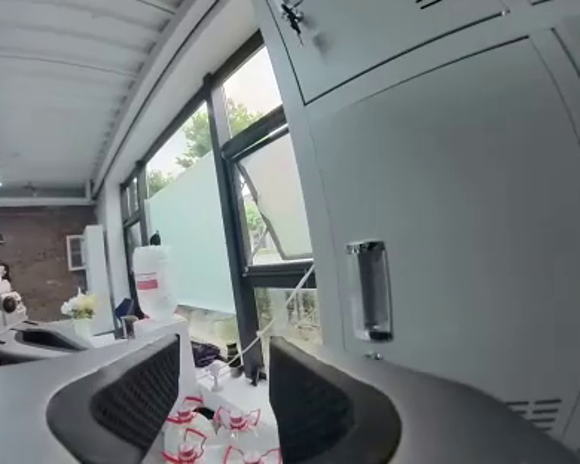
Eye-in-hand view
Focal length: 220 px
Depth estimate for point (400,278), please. 22.9 cm
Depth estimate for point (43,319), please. 224.5 cm
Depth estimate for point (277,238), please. 138.7 cm
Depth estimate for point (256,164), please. 142.4 cm
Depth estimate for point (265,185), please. 140.4 cm
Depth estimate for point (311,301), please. 123.4 cm
